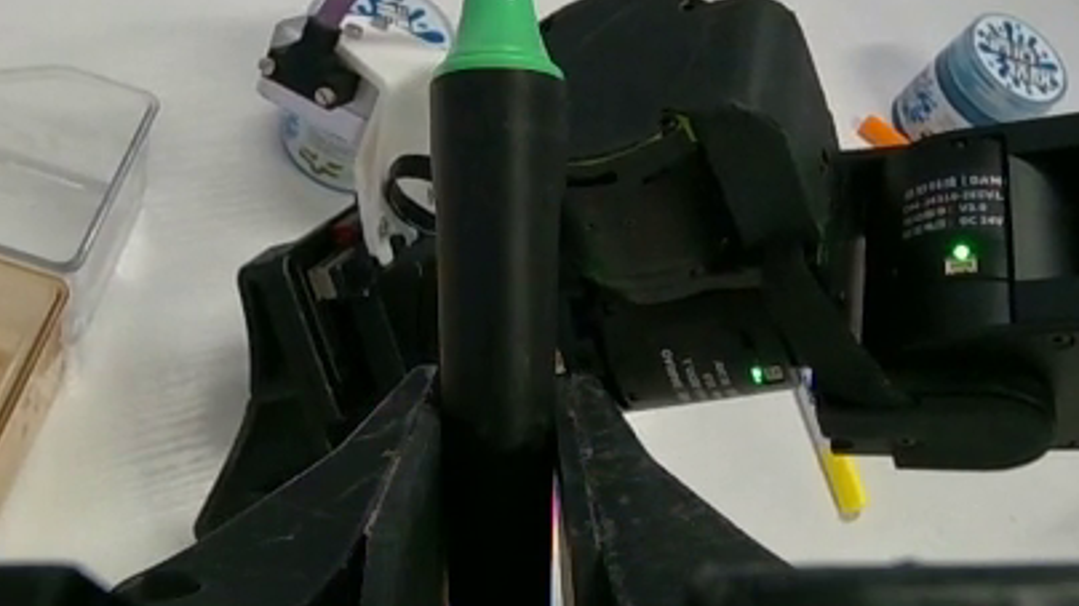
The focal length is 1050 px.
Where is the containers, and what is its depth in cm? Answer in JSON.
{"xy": [6, 169], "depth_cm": 41.3}
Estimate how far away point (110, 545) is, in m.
0.364
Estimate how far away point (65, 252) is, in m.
0.407
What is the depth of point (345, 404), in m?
0.290
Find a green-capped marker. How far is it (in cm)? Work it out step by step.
Position in the image: (495, 289)
Endpoints: (439, 284), (556, 284)
Span in pixels = 556 - 439 = 117 px
Actual span ≈ 1.4 cm
Depth = focal length * actual span / span in pixels = 1050 * 1.4 / 117 = 12.6 cm
